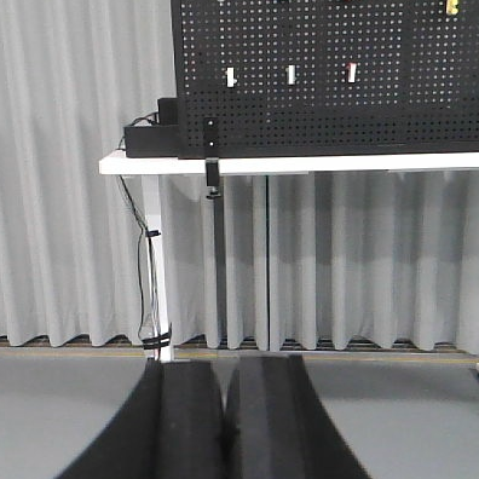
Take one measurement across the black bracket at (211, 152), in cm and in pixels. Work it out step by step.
Actual span ~ 17.5 cm
Edge pixels: (209, 117), (214, 198)
Span in pixels = sqrt((214 - 209)**2 + (198 - 117)**2) = 81 px
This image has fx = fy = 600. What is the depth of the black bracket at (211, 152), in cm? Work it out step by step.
Depth = focal length * actual span / span in pixels = 600 * 17.5 / 81 = 129.6 cm
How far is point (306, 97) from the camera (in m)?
1.27
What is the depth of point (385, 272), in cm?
209.8
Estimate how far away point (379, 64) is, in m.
1.25
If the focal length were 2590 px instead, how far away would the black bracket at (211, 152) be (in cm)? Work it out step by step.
Depth = focal length * actual span / span in pixels = 2590 * 17.5 / 81 = 559.6 cm
